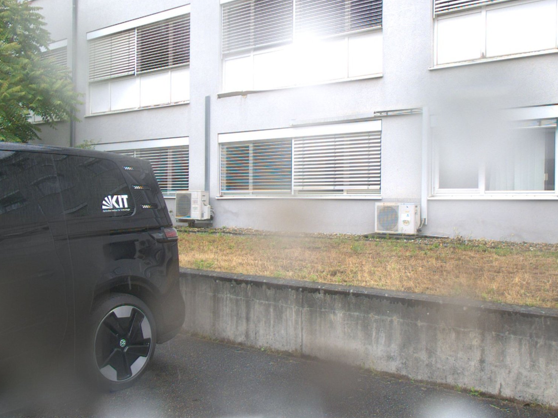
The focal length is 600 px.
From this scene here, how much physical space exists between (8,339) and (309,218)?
872 cm

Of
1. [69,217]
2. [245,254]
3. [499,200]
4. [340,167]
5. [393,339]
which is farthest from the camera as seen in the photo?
[340,167]

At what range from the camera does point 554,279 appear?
19.0 ft

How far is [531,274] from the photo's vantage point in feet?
19.8

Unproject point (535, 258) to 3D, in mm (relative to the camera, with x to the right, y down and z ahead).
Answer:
(3214, 596, 7578)

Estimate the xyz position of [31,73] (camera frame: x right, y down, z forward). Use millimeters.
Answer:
(-5783, -3017, 14001)

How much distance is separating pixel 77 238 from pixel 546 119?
7902mm

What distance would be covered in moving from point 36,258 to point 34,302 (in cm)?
29

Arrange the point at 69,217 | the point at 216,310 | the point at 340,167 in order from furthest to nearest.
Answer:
the point at 340,167, the point at 216,310, the point at 69,217

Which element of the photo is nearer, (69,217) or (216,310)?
(69,217)

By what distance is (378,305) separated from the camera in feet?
17.2

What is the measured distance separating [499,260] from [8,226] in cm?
583

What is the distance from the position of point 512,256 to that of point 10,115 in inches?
421

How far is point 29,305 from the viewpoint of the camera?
406 cm

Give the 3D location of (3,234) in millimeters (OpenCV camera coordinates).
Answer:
(-1839, 161, 4022)

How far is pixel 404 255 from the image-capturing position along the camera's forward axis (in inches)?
333

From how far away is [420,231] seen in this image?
35.1 feet

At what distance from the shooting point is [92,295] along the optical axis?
4587mm

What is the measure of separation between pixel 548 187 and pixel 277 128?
5.51 meters

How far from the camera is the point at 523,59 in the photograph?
974 centimetres

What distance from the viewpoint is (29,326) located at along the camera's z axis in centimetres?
407

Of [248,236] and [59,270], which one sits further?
[248,236]

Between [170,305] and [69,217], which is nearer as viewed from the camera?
[69,217]
